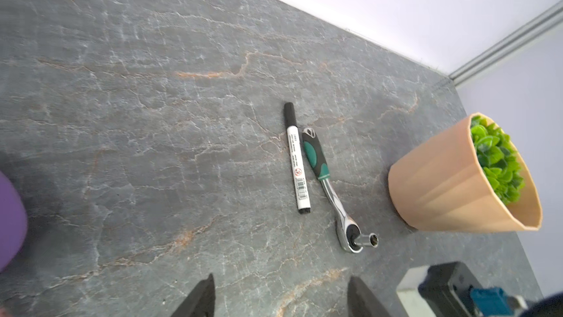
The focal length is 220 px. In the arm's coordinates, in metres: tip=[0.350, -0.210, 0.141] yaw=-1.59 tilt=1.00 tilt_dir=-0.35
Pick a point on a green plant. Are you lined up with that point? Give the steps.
Green plant: at (493, 148)
Going straight down, the gripper lands at: (211, 286)
Gap right in the picture ≈ 0.271 m
Gap up in the picture ≈ 0.130 m
Picture right, in the arm's axes = (cos(yaw), sin(yaw)) = (cos(-1.59), sin(-1.59)) = (-0.019, -1.000)
Picture up, in the arm's axes = (-sin(yaw), cos(yaw)) = (1.000, -0.019)
Move = gap right × picture right + gap up × picture up = 0.271 × (-0.019, -1.000) + 0.130 × (1.000, -0.019) = (0.125, -0.273) m
Target = tip + move = (0.350, -0.210) + (0.125, -0.273) = (0.475, -0.483) m
Length of the move = √(0.125² + (-0.273)²) = 0.300 m
Lined up (within 0.02 m)? 0.300 ≥ 0.02, so no
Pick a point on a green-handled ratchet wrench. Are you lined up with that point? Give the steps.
Green-handled ratchet wrench: at (353, 240)
Going straight down, the gripper lands at: (211, 286)
Gap right in the picture ≈ 0.154 m
Gap up in the picture ≈ 0.044 m
Picture right, in the arm's axes = (cos(yaw), sin(yaw)) = (cos(-1.59), sin(-1.59)) = (-0.019, -1.000)
Picture up, in the arm's axes = (-sin(yaw), cos(yaw)) = (1.000, -0.019)
Move = gap right × picture right + gap up × picture up = 0.154 × (-0.019, -1.000) + 0.044 × (1.000, -0.019) = (0.041, -0.155) m
Target = tip + move = (0.350, -0.210) + (0.041, -0.155) = (0.391, -0.365) m
Length of the move = √(0.041² + (-0.155)²) = 0.160 m
Lined up (within 0.02 m)? 0.160 ≥ 0.02, so no
